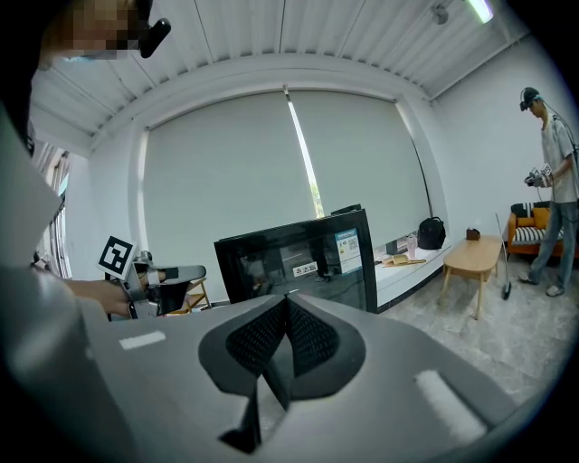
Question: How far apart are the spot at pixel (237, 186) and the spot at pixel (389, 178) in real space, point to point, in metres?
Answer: I get 1.658 metres.

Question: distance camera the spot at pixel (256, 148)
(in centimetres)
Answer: About 118.8 centimetres from the camera.

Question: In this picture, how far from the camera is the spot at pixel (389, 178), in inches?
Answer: About 52.4 inches.

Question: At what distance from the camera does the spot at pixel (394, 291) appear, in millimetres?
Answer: 1191 millimetres.

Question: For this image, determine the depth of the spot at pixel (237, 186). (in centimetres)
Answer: It's 117.5 centimetres away.

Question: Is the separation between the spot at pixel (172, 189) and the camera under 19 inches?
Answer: No.

